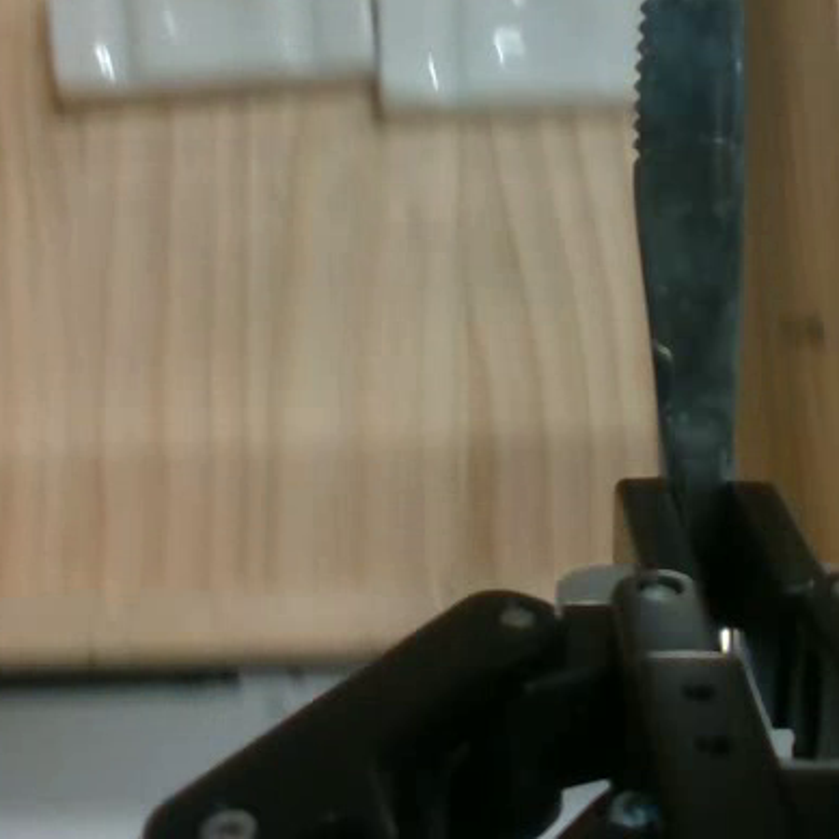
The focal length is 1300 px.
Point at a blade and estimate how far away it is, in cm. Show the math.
Pixel: (689, 171)
Edge pixels: (637, 164), (743, 164)
Apparent size = 743 - 637 = 106 px
Real size ≈ 1.4 cm
Depth = focal length * real size / apparent size = 1300 * 1.4 / 106 = 17.2 cm
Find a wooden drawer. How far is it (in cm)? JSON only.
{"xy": [257, 376], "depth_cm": 42.4}
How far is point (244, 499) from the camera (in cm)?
41.5
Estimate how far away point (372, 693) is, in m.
0.119
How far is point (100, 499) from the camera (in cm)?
41.7
